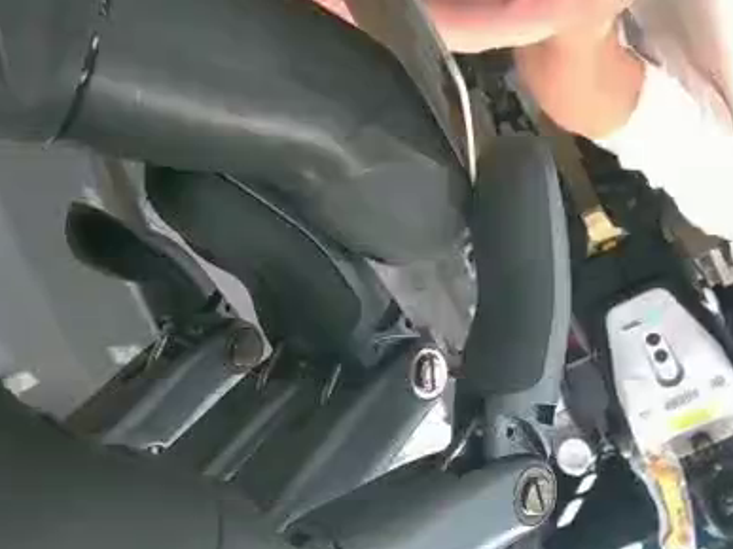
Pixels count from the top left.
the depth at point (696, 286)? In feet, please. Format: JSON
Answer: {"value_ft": 6.0}
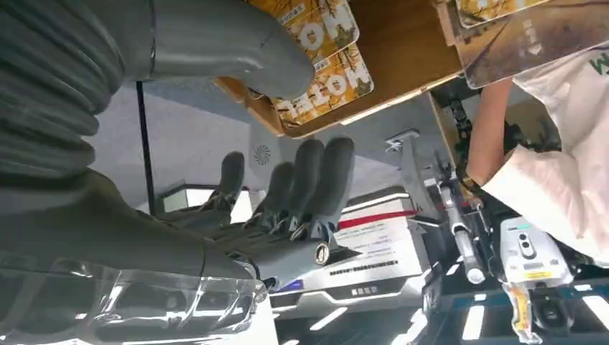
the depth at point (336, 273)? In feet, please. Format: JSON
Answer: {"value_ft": 20.5}
